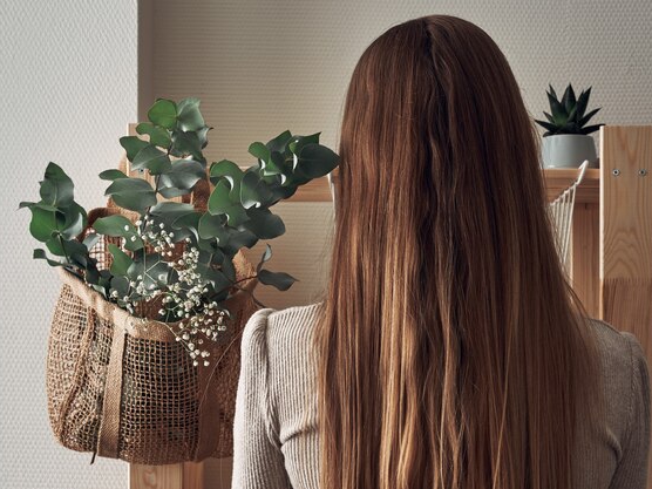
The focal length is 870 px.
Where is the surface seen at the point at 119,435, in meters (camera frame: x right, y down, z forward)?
(-0.27, 0.25, 1.14)

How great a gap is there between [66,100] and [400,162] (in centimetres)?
86

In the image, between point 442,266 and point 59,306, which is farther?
point 59,306

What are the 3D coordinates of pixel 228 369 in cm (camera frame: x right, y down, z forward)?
(-13, 17, 119)

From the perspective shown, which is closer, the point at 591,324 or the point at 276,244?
the point at 591,324

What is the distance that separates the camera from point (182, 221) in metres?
1.11

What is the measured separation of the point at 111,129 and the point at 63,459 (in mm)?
571

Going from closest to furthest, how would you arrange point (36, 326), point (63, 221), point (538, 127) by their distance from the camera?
point (63, 221)
point (36, 326)
point (538, 127)

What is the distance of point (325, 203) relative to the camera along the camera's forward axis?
1.76 metres

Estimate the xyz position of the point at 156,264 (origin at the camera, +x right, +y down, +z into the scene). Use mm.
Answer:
(-215, 25, 1107)

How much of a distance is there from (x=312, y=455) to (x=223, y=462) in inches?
35.0

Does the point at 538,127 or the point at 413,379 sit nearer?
the point at 413,379

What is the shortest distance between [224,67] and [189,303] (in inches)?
30.8

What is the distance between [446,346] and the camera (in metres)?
0.81

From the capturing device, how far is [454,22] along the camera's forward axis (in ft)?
2.87

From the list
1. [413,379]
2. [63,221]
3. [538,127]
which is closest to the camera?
[413,379]

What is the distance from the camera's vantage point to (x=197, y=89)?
174cm

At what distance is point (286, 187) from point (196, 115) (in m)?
0.15

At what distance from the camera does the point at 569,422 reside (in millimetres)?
838

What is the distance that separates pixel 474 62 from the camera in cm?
85

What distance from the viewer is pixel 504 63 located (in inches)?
34.7

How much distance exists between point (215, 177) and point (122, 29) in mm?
511

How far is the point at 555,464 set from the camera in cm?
83
